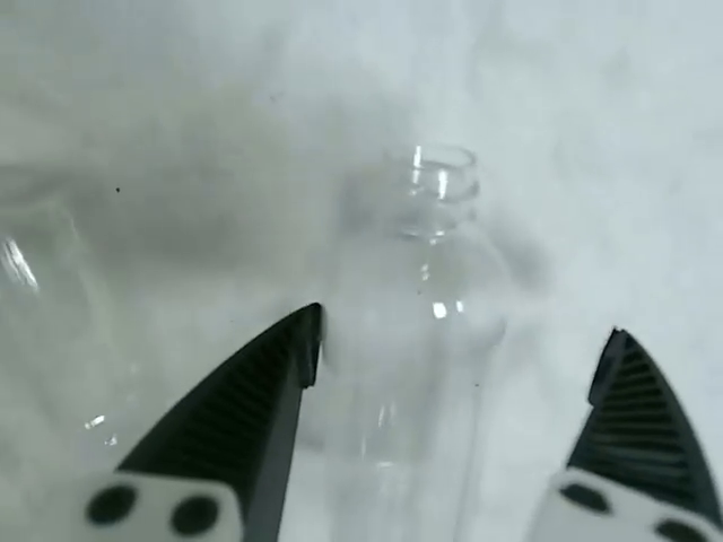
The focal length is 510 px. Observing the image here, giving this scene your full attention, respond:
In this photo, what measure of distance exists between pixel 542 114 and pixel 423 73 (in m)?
0.028

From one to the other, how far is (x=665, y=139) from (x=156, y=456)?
0.120 meters

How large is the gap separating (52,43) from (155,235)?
0.048 metres

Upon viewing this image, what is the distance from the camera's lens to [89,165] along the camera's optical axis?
0.124 meters

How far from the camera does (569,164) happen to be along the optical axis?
0.117 m

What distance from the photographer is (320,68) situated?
11.1cm

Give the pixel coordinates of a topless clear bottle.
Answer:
[414, 305]

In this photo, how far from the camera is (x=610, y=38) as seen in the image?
4.12 inches

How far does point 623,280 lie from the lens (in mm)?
130

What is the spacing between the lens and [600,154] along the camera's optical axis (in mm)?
116

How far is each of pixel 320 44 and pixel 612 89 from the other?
0.063 metres

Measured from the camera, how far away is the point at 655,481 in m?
0.079

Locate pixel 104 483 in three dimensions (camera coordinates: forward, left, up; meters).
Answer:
(0.074, 0.036, -0.032)

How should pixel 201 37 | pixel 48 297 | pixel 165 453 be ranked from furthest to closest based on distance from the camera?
pixel 48 297, pixel 201 37, pixel 165 453

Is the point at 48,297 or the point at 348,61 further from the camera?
the point at 48,297

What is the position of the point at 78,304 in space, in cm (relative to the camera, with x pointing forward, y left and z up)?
(14.4, 7.7, -1.1)

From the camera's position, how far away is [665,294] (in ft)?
0.431

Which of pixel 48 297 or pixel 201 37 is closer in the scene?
pixel 201 37
